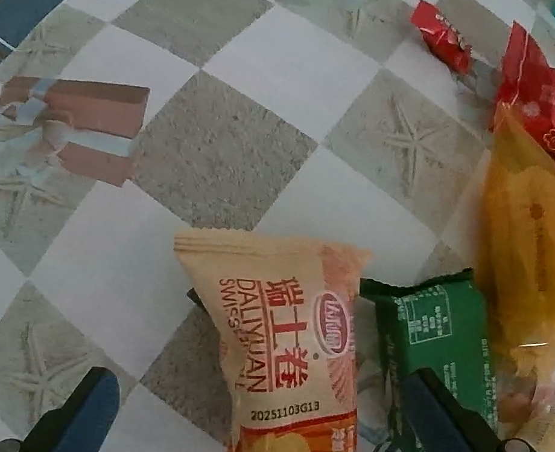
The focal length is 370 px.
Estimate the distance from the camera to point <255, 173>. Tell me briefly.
Point <255, 173> sits 0.149 m from the camera.
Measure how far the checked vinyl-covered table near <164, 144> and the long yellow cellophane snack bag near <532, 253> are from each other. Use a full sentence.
The long yellow cellophane snack bag near <532, 253> lies at a distance from the checked vinyl-covered table near <164, 144> of about 0.152 m.
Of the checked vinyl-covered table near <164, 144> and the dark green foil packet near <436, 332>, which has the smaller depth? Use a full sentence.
Between the checked vinyl-covered table near <164, 144> and the dark green foil packet near <436, 332>, the lens is nearest to the dark green foil packet.
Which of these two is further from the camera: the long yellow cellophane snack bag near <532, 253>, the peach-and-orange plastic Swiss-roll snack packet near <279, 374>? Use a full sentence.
Between the long yellow cellophane snack bag near <532, 253> and the peach-and-orange plastic Swiss-roll snack packet near <279, 374>, the object deeper in the scene is the long yellow cellophane snack bag.
